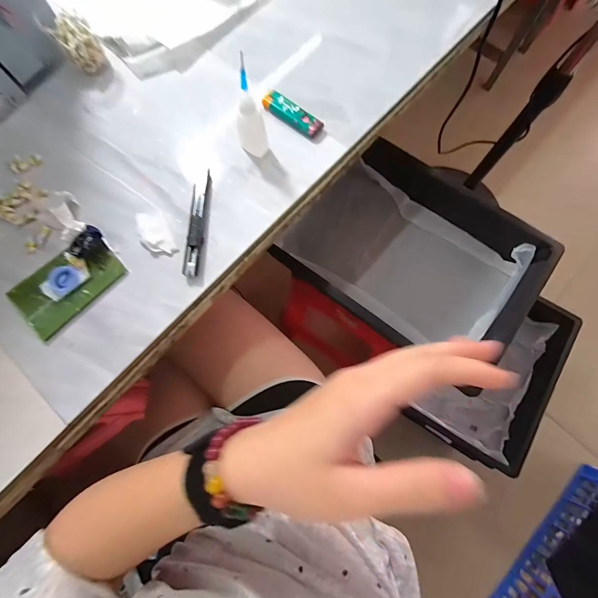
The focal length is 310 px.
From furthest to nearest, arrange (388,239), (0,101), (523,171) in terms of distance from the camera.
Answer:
1. (523,171)
2. (388,239)
3. (0,101)

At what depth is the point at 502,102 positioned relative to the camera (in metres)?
1.248

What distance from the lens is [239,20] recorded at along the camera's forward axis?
398 mm

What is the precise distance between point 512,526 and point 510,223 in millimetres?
998

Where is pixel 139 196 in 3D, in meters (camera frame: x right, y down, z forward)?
(-0.178, -0.114, 0.341)

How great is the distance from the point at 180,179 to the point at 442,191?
47.7cm

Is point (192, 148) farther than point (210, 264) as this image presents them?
Yes

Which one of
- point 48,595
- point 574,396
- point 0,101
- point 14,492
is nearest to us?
point 48,595

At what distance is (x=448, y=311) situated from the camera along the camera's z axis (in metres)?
0.595

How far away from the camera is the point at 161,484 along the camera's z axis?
230 millimetres

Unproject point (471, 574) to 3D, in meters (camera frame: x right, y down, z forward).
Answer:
(0.546, 0.874, 0.972)

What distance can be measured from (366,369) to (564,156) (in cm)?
157.4

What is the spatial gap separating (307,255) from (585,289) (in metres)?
1.030

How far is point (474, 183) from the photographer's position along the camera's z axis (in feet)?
2.923

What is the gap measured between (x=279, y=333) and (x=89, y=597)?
1.052 ft

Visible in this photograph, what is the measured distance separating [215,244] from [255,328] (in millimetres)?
154

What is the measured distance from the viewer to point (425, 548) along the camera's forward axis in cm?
104.8

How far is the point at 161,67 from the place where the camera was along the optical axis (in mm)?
383

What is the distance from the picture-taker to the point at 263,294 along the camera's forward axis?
1147 mm

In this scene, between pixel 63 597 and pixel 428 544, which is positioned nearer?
pixel 63 597

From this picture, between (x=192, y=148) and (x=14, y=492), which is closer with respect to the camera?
(x=14, y=492)

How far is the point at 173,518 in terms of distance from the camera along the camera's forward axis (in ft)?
0.762

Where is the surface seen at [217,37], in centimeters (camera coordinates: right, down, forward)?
(-10.4, -33.3, 38.9)
